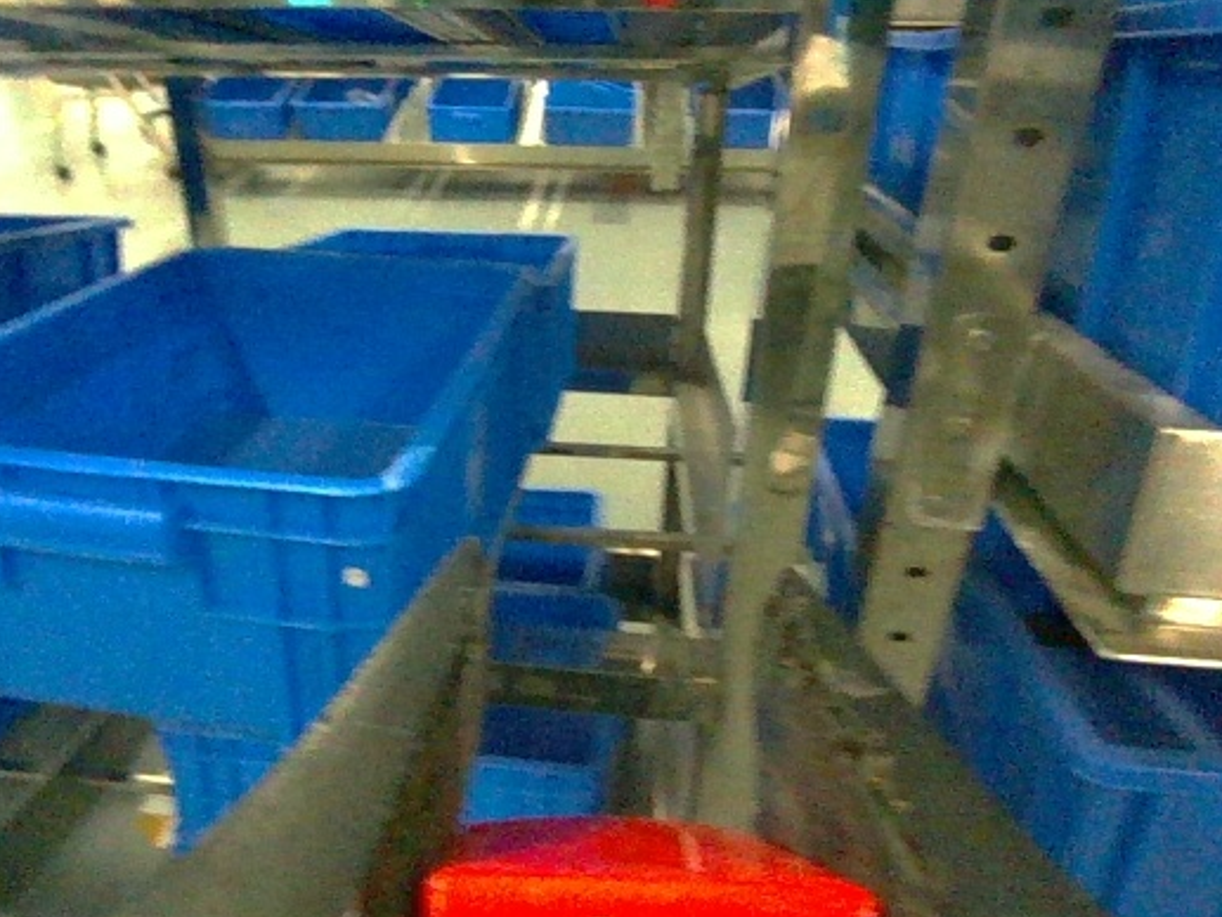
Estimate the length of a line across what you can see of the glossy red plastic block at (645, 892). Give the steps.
Actual span ≈ 3.1 cm
Edges: (424, 892), (868, 892)
Apparent span = 868 − 424 = 444 px
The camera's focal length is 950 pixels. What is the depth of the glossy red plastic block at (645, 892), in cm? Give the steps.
Distance = focal length × actual span ÷ apparent span = 950 × 3.1 ÷ 444 = 6.6 cm
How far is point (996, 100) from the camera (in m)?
0.427
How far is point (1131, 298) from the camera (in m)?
0.418
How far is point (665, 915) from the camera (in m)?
0.062
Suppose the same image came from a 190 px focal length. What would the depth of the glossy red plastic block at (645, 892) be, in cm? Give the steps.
Distance = focal length × actual span ÷ apparent span = 190 × 3.1 ÷ 444 = 1.3 cm
